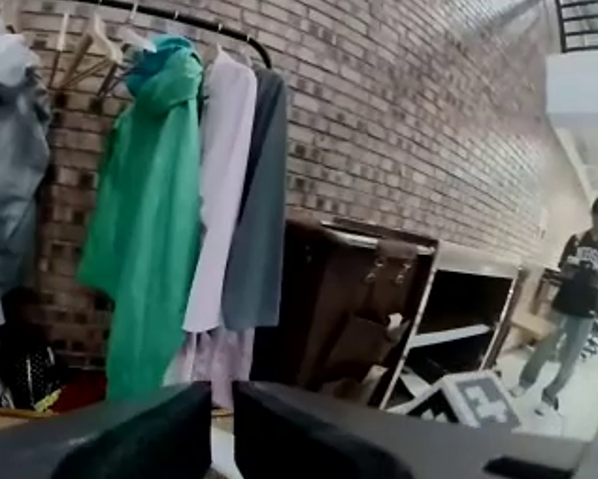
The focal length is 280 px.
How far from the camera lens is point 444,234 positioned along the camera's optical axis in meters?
1.702

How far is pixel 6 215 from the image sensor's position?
1.538ft

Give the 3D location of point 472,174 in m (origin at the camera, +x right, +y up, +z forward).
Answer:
(1.103, 0.405, 1.750)

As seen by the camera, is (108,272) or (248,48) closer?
(108,272)

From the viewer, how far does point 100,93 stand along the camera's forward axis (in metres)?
0.644

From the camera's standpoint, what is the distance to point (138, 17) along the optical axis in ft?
2.215

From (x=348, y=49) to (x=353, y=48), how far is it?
0.118ft

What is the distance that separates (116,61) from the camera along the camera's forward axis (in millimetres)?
394

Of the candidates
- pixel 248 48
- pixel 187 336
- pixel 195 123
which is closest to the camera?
pixel 195 123

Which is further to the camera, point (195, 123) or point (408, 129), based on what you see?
point (408, 129)

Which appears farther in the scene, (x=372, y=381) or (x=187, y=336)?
(x=372, y=381)

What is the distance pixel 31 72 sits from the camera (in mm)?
427

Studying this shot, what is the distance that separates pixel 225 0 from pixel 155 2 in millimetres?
238

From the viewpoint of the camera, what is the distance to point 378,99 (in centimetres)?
122.3

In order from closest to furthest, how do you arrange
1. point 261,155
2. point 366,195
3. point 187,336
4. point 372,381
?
point 261,155, point 187,336, point 372,381, point 366,195

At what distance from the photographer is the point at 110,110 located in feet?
2.288

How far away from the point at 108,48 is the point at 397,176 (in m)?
1.268

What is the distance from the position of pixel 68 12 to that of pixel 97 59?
19.8 cm

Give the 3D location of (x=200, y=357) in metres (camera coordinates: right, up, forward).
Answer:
(-0.240, -0.305, 0.661)

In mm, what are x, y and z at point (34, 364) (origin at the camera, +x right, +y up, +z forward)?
(-755, -379, 558)

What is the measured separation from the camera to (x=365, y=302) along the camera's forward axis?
704 mm

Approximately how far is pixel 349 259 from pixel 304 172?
537mm

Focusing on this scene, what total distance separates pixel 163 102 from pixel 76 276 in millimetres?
676
